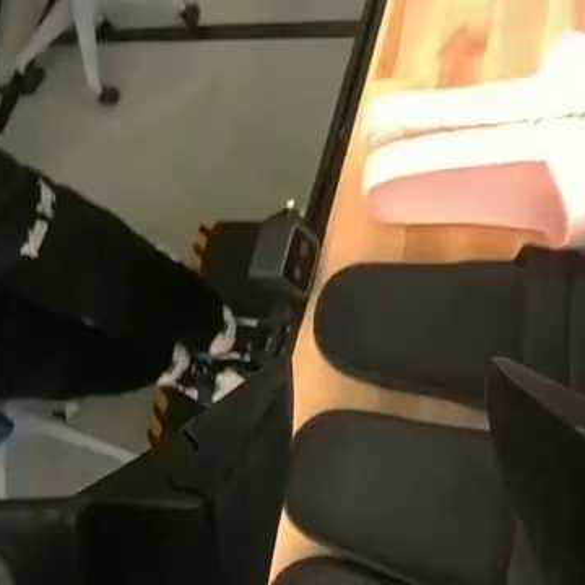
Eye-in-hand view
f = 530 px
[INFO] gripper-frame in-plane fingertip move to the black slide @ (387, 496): right: 1.1 cm; down: 16.2 cm
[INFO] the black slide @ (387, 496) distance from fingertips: 22.2 cm
